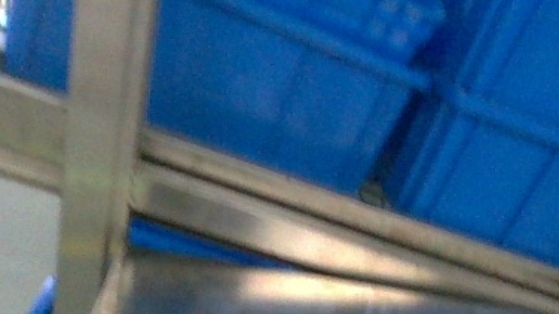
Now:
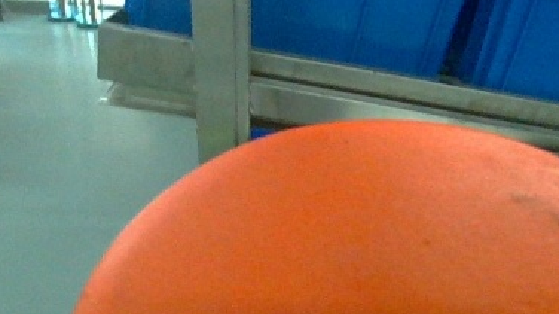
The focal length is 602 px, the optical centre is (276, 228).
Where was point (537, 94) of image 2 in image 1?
[466, 229]
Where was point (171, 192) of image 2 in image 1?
moved
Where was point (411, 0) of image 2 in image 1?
[342, 101]
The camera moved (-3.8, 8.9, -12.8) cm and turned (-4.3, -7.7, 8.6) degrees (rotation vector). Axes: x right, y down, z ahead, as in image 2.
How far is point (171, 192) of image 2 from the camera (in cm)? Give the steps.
In image 1: it moved, so can't triangulate
Estimated depth: about 8.6 cm
